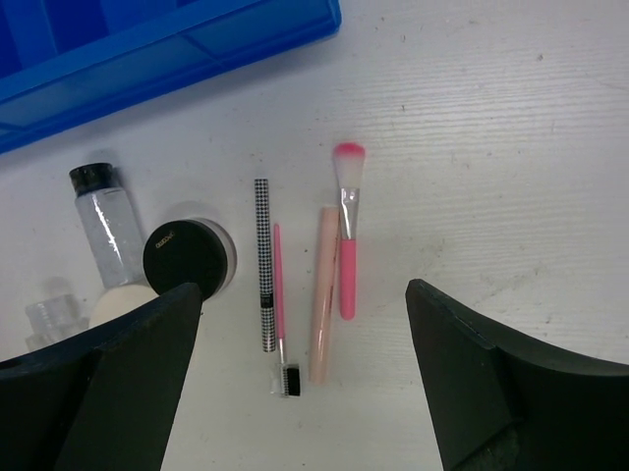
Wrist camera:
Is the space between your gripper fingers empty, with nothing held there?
Yes, nothing is held.
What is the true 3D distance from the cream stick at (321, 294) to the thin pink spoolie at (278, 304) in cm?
3 centimeters.
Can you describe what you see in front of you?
Several slim items lie side by side, including a checkered stick, a pink brush with a fluffy tip and a pale pink stick. To their left are a clear bottle with a black cap, a round container with a black lid and a few other small items. A blue plastic container sits at the top left, and my two dark gripper fingers show at the bottom.
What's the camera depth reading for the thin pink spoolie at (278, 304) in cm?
29 centimeters.
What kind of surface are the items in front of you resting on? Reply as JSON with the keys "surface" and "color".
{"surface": "flat surface with a faint wood-grain look", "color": "whitish grey"}
